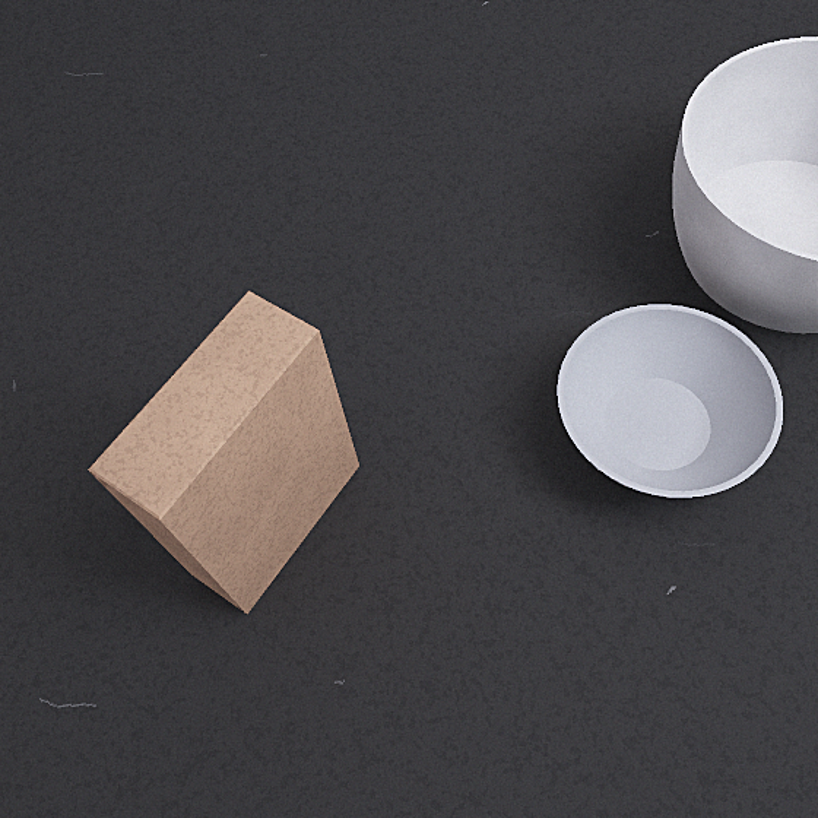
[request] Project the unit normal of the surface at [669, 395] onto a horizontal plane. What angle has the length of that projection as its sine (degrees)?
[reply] 0
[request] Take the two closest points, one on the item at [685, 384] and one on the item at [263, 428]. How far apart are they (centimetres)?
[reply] 9.1
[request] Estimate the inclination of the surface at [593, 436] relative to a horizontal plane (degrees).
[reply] 47
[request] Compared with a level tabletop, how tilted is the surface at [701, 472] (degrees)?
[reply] 47
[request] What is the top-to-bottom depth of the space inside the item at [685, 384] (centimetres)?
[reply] 2.6
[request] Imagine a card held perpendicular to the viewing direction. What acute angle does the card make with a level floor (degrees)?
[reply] 28
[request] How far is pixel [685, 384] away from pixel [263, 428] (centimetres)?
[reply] 20.8
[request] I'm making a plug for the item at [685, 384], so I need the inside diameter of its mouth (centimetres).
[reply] 8.9
